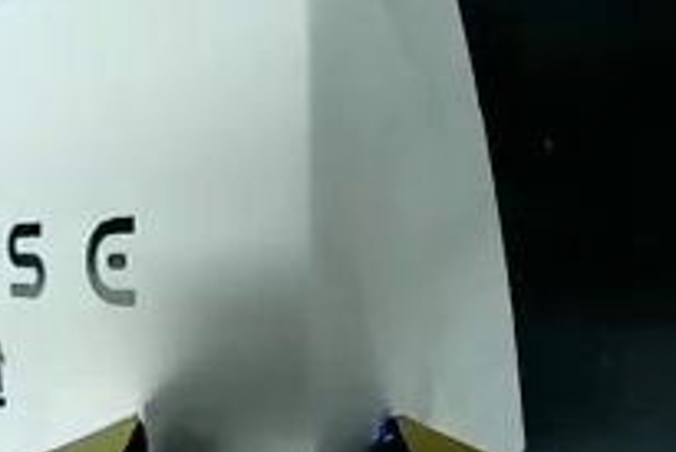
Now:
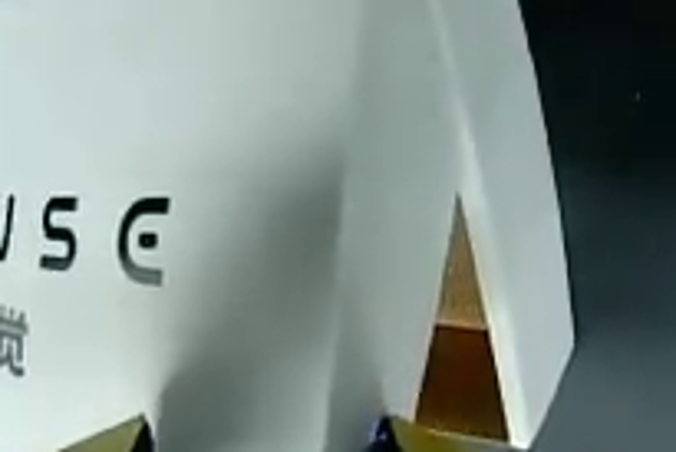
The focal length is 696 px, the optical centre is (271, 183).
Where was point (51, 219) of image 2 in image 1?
moved
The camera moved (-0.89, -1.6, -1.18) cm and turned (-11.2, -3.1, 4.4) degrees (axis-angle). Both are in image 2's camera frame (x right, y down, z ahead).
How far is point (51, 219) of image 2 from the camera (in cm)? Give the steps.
Same point in image 1: it moved, so can't triangulate
Estimated depth ~ 15.9 cm
